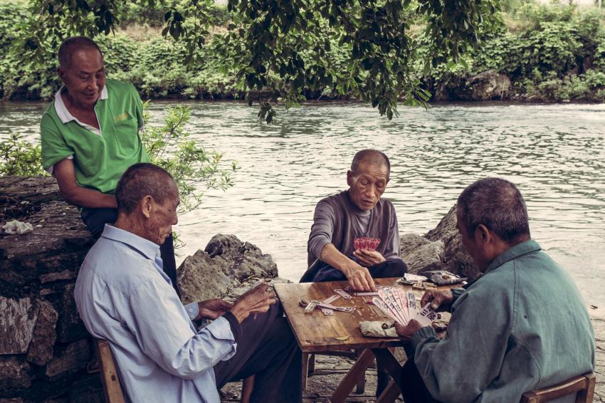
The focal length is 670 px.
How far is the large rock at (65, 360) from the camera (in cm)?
346.3
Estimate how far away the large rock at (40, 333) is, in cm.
335.7
